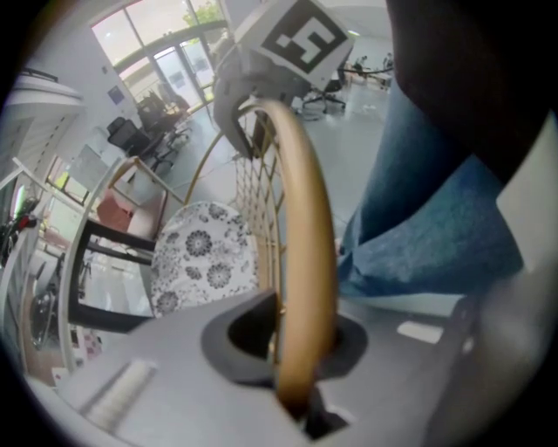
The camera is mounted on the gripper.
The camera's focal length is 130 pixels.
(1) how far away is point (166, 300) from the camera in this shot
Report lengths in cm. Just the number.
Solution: 29.6
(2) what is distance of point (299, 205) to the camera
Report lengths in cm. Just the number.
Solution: 6.7
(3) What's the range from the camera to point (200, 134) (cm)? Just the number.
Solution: 202.2
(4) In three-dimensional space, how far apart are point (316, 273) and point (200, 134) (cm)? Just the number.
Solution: 304.7
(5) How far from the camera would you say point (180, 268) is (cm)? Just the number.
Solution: 34.8
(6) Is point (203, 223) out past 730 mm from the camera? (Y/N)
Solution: N
